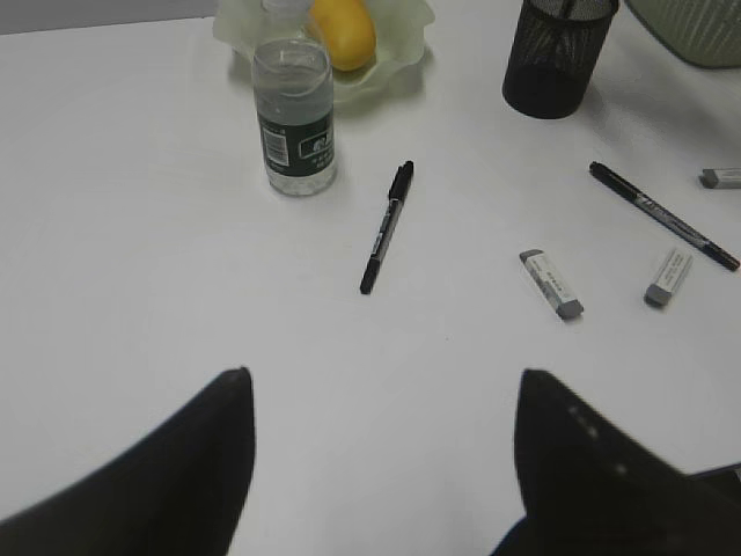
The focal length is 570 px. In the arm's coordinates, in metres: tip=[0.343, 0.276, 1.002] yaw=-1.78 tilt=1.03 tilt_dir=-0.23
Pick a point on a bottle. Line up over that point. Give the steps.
Bottle: pixel (295, 129)
Going straight down, the gripper lands: below the image
Gap right in the image ~ -0.054 m
Gap up in the image ~ 0.282 m
Image right, in the arm's axes = (cos(yaw), sin(yaw)) = (cos(-1.78), sin(-1.78)) = (-0.208, -0.978)
Image up, in the arm's axes = (-sin(yaw), cos(yaw)) = (0.978, -0.208)
Move = gap right * image right + gap up * image up = -0.054 * (-0.208, -0.978) + 0.282 * (0.978, -0.208) = (0.287, -0.006) m
Goal = tip + move = (0.343, 0.276) + (0.287, -0.006) = (0.630, 0.270) m
Length of the move = sqrt(0.287**2 + (-0.006)**2) = 0.287 m
Lined up before moving (within 0.02 m)? 0.287 >= 0.02, so no
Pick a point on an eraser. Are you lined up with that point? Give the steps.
Eraser: pixel (551, 285)
Going straight down, the gripper lands: below the image
Gap right in the image ~ 0.137 m
Gap up in the image ~ 0.193 m
Image right, in the arm's axes = (cos(yaw), sin(yaw)) = (cos(-1.78), sin(-1.78)) = (-0.208, -0.978)
Image up, in the arm's axes = (-sin(yaw), cos(yaw)) = (0.978, -0.208)
Move = gap right * image right + gap up * image up = 0.137 * (-0.208, -0.978) + 0.193 * (0.978, -0.208) = (0.160, -0.174) m
Goal = tip + move = (0.343, 0.276) + (0.160, -0.174) = (0.503, 0.102) m
Length of the move = sqrt(0.160**2 + (-0.174)**2) = 0.236 m
Lined up (within 0.02 m)? 0.236 >= 0.02, so no
